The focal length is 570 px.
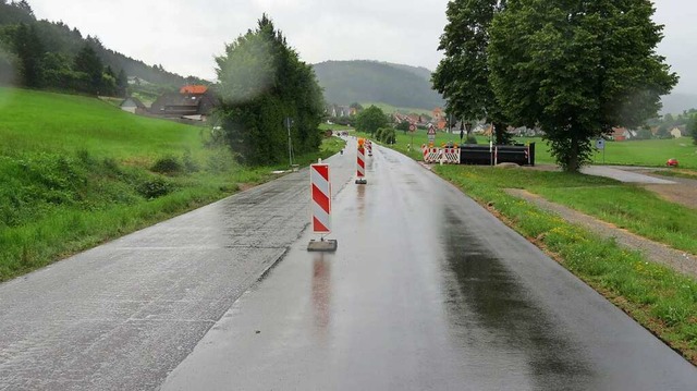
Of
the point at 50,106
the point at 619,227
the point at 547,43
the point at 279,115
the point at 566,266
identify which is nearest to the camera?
the point at 566,266

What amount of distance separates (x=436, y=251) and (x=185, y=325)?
481cm

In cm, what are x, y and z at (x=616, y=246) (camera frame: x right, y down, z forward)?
(465, 89, 981)

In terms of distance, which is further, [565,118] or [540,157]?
[540,157]

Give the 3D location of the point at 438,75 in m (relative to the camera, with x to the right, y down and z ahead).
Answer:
(6.73, -8.98, 42.47)

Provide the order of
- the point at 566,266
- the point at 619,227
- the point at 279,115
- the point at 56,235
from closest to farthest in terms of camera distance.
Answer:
the point at 566,266, the point at 56,235, the point at 619,227, the point at 279,115

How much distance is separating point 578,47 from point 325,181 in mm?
19368

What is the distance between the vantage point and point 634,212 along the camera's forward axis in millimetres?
17500

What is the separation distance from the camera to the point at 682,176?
31859 mm

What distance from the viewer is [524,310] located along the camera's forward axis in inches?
235

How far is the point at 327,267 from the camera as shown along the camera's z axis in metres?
8.09

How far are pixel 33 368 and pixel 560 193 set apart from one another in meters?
19.7

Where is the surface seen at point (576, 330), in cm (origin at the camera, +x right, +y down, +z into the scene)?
(215, 127, 534)

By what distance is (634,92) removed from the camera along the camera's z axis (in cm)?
2575

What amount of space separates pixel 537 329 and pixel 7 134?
2058 centimetres

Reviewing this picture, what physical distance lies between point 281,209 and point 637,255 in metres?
8.67

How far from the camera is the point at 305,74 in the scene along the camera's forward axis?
52375mm

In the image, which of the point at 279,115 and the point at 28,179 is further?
the point at 279,115

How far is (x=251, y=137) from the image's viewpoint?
106ft

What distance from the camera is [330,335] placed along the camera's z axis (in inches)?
203

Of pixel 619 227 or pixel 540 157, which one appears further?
pixel 540 157

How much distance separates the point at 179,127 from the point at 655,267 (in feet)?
179

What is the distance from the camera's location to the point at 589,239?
401 inches
